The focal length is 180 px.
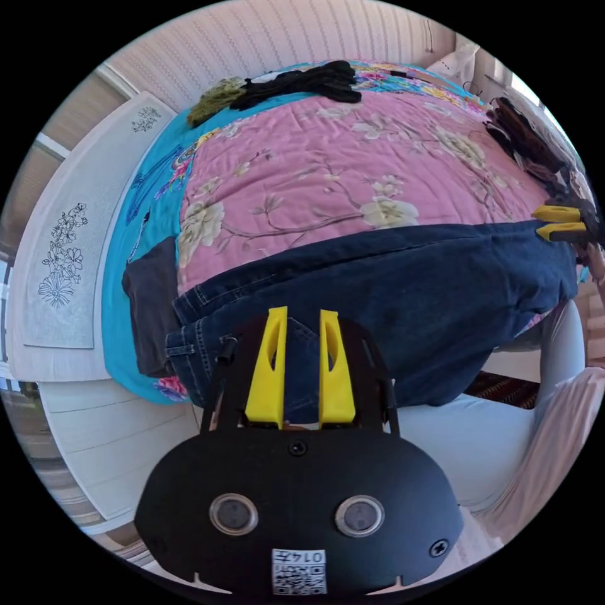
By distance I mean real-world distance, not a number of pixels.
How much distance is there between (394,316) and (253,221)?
265mm

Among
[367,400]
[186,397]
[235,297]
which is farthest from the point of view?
[186,397]

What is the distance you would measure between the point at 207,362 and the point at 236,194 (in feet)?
1.055

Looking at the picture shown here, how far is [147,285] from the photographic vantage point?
30.0 centimetres

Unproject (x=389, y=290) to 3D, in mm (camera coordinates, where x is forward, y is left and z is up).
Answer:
(204, -103, 24)

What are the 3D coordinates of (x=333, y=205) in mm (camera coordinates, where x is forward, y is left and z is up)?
(249, -44, 164)

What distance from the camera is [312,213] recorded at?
255mm

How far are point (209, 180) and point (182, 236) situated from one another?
161mm

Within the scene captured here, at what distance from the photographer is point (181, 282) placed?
29.4 cm

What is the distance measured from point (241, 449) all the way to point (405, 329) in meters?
0.214

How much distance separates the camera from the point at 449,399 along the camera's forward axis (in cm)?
18.5

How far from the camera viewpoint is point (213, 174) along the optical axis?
333mm

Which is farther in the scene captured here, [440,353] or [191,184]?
[191,184]

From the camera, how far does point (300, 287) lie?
0.220 m

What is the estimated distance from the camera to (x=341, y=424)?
0.060 metres

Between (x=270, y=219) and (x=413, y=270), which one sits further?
(x=270, y=219)

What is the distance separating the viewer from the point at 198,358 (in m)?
0.236

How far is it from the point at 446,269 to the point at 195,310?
38.1cm

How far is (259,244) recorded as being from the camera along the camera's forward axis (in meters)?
0.264

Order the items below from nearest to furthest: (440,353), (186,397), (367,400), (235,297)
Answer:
(367,400)
(440,353)
(235,297)
(186,397)

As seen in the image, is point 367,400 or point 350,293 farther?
point 350,293

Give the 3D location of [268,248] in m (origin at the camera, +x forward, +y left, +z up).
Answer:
(0.260, 0.056, 0.094)

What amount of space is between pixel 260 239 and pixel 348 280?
0.156 metres
